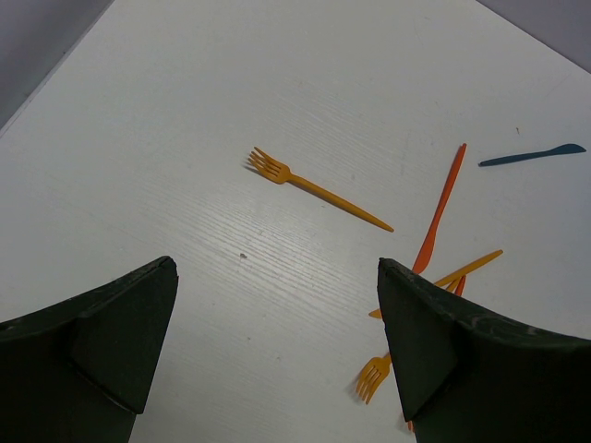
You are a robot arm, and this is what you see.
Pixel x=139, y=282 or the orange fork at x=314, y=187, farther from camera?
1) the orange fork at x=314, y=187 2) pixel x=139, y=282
1
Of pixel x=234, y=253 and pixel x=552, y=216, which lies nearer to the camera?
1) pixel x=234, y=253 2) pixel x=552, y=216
1
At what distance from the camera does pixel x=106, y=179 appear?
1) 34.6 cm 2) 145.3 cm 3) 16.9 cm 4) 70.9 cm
1
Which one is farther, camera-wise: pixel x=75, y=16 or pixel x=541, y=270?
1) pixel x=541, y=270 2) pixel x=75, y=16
1
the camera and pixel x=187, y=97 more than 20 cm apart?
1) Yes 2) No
1
